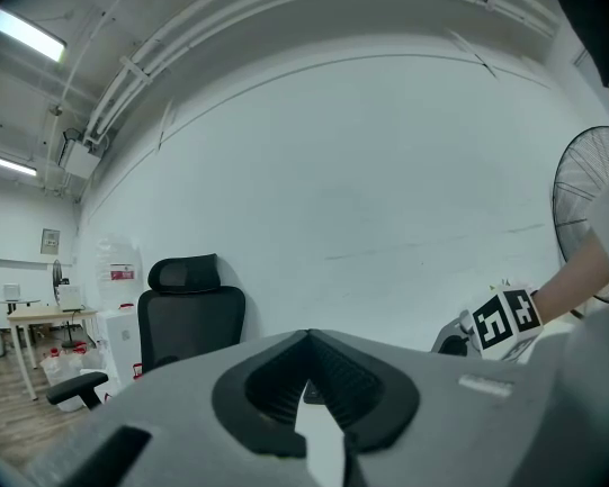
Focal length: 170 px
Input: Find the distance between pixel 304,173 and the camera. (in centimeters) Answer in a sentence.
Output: From the viewpoint of this photo, pixel 304,173 is 64.6 cm away.
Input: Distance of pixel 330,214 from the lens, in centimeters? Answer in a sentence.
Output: Pixel 330,214 has a depth from the camera of 59.9 cm.
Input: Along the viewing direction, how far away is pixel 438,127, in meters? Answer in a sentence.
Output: Along the camera's viewing axis, pixel 438,127 is 0.528 m out.
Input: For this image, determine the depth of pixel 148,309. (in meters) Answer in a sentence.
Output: In this image, the depth of pixel 148,309 is roughly 0.551 m.
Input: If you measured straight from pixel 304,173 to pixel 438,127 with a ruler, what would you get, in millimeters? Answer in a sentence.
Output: The direct distance between pixel 304,173 and pixel 438,127 works out to 612 mm.
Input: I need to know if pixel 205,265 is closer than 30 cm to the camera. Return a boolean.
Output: False
